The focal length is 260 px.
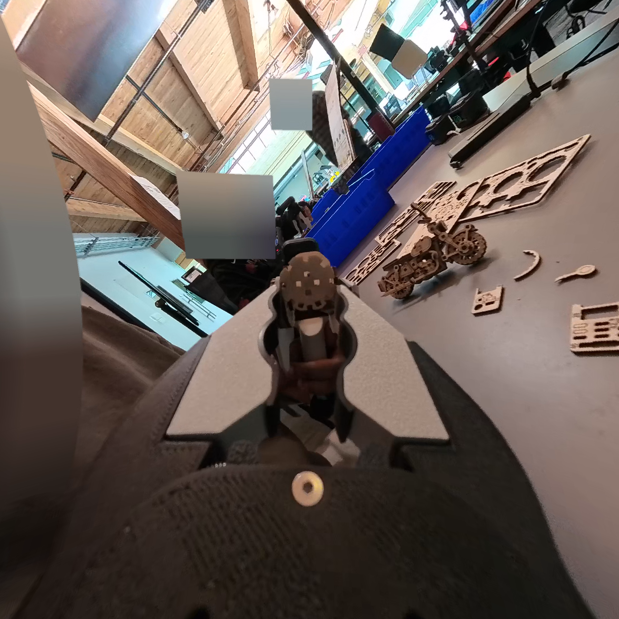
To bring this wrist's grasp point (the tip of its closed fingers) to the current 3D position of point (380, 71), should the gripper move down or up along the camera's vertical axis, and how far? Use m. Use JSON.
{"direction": "up", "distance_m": 4.331}

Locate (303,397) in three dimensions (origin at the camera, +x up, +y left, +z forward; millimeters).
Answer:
(-97, 7, 285)

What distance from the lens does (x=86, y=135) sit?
175.2cm

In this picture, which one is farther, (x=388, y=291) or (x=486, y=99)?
(x=486, y=99)

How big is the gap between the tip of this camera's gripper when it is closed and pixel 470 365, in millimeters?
146

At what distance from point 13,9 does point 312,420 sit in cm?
290.4

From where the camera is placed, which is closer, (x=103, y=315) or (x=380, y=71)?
(x=103, y=315)

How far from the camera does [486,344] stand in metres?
0.203

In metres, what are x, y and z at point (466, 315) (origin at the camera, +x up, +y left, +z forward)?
(-0.005, -0.144, 0.240)

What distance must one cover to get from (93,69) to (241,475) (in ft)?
9.425

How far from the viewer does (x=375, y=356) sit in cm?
8.6

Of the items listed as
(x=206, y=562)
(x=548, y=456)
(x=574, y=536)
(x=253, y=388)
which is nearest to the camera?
(x=206, y=562)

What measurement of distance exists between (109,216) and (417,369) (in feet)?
17.811

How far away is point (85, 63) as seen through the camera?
5.880 ft

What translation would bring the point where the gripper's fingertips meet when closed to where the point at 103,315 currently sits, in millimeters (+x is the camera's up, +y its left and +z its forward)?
(-22, 262, 178)

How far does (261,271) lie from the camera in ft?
4.219

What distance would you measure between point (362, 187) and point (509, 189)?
38.4 centimetres

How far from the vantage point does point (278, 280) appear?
0.160 m

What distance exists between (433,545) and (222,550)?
0.035 m

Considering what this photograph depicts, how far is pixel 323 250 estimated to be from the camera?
67.6cm

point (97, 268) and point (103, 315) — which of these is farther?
point (97, 268)

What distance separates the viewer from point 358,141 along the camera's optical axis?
4.222 feet

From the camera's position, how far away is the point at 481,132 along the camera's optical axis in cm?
47.5

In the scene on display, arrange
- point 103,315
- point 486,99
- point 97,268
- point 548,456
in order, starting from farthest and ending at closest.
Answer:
point 97,268 → point 486,99 → point 103,315 → point 548,456

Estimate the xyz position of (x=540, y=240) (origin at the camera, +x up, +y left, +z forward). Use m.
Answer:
(0.062, -0.206, 0.232)

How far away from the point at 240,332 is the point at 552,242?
0.270 meters

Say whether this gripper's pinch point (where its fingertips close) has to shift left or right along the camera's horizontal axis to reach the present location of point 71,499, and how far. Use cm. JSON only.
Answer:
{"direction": "left", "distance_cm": 15.6}
